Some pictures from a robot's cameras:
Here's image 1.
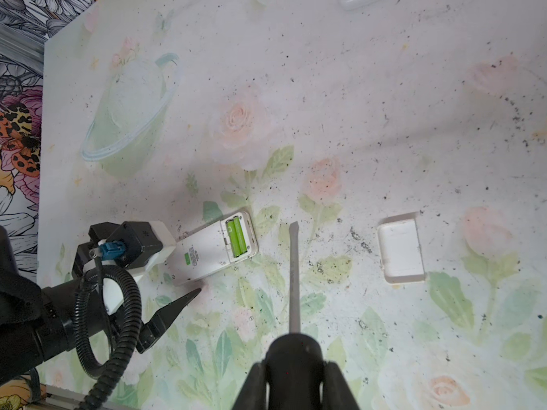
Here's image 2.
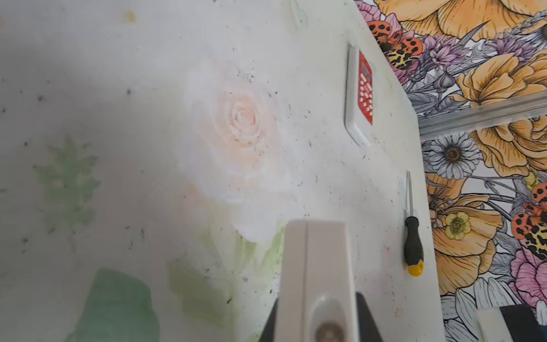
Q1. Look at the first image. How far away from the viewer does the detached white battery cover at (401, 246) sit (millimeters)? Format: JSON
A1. {"answer_mm": 249}

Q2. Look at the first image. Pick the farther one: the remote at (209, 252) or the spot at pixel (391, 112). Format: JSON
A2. {"answer": "remote at (209, 252)"}

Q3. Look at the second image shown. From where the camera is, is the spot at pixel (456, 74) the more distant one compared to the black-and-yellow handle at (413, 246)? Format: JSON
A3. {"answer": true}

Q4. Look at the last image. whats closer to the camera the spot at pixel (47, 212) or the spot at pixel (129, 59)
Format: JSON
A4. {"answer": "spot at pixel (47, 212)"}

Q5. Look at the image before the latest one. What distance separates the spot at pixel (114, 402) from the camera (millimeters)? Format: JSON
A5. {"answer_mm": 436}

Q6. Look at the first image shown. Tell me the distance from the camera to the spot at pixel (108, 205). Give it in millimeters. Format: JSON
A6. {"answer_mm": 501}

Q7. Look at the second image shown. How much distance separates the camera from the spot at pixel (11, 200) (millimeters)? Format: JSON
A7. {"answer_mm": 126}

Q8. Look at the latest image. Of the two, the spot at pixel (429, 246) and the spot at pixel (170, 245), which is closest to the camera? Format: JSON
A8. {"answer": "spot at pixel (170, 245)"}

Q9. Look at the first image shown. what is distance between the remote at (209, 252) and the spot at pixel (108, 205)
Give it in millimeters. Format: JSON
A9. {"answer_mm": 265}

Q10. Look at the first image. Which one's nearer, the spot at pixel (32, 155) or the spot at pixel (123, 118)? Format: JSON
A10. {"answer": "spot at pixel (123, 118)"}

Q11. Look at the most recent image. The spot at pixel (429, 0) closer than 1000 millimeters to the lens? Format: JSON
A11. {"answer": true}

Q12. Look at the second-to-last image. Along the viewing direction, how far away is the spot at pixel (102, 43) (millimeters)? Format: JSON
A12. {"answer_mm": 568}

